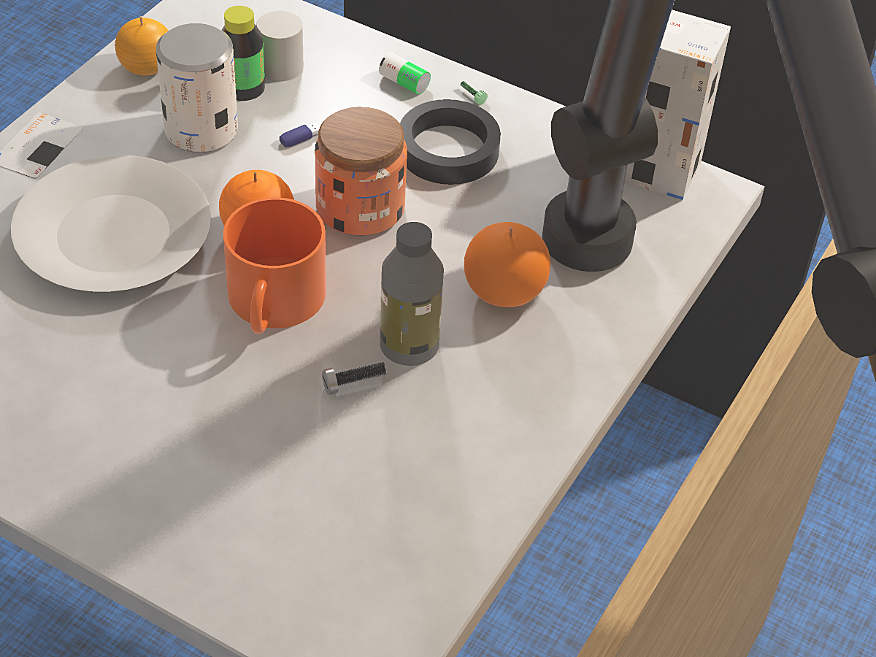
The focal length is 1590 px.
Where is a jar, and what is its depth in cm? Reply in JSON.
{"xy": [360, 171], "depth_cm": 146.6}
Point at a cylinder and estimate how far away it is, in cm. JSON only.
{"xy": [282, 44], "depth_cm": 164.7}
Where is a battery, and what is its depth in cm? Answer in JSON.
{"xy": [404, 73], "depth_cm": 166.4}
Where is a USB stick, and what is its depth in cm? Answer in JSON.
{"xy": [298, 134], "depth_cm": 160.9}
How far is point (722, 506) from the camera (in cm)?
116.2
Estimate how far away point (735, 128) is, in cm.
196.9
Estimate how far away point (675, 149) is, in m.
1.542
